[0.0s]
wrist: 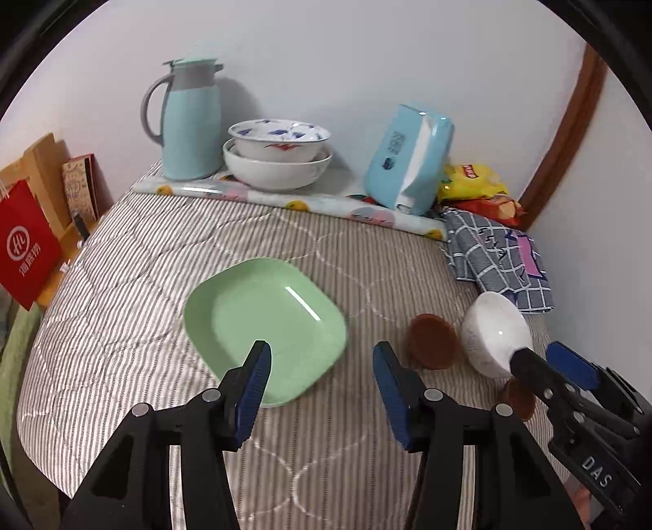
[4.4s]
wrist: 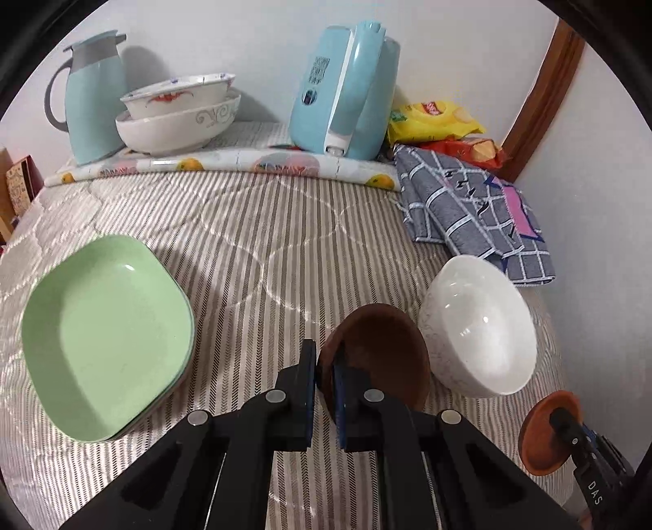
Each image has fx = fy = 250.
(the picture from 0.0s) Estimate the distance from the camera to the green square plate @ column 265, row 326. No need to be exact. 25 cm.
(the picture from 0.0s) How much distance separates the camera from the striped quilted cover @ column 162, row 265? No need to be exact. 29 cm.
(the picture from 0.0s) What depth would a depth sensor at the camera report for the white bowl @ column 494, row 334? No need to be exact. 29 cm.
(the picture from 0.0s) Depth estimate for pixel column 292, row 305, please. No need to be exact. 27 cm.
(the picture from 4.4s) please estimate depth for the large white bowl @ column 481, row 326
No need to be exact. 20 cm.
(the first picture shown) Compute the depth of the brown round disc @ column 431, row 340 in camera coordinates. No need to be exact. 28 cm.
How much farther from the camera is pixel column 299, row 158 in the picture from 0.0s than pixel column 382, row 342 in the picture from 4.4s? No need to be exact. 23 cm.
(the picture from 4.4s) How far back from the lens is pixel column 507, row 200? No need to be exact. 29 cm.
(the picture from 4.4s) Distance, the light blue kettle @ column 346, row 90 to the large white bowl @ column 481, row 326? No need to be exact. 27 cm.
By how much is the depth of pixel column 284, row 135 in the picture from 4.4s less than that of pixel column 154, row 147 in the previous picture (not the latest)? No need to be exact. 10 cm.
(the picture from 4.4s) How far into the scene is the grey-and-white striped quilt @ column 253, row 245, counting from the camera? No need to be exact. 23 cm.
